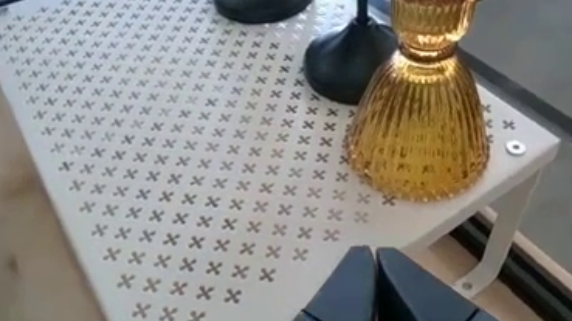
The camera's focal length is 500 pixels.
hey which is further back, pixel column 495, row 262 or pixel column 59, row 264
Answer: Pixel column 59, row 264.
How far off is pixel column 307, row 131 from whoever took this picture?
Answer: Roughly 10.3 inches.
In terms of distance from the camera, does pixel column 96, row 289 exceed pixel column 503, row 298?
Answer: No.
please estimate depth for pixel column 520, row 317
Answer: Roughly 12.5 inches.
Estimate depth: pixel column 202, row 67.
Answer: Roughly 12.1 inches.
